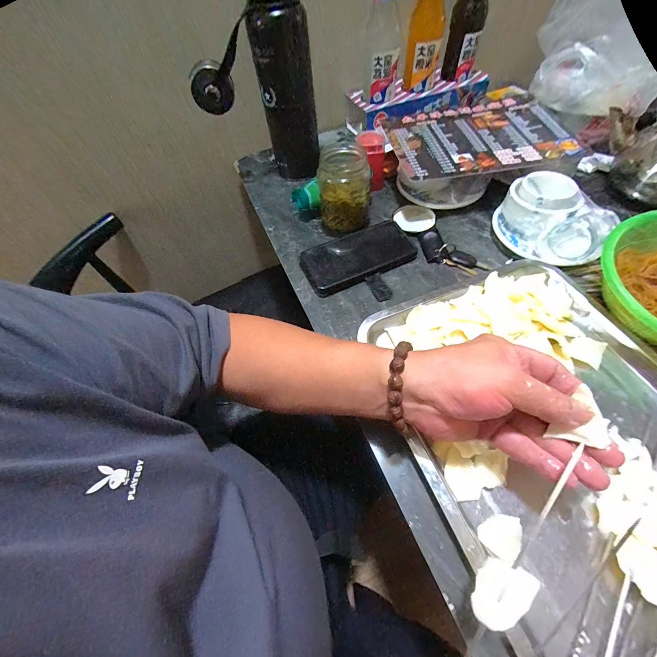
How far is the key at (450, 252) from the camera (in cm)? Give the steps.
Endpoints: (419, 233), (473, 274)
Real span ≈ 9.9 cm
Span in pixels = √((473 − 419)² + (274 − 233)²) = 68 px
Focal length ≈ 290 px
Distance = focal length × real span ÷ span in pixels = 290 × 9.9 ÷ 68 = 42.2 cm
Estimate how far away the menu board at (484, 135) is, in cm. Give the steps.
Endpoints: (394, 154), (580, 141)
Real span ≈ 30.2 cm
Span in pixels = √((580 − 394)² + (154 − 141)²) = 186 px
Distance = focal length × real span ÷ span in pixels = 290 × 30.2 ÷ 186 = 47.1 cm
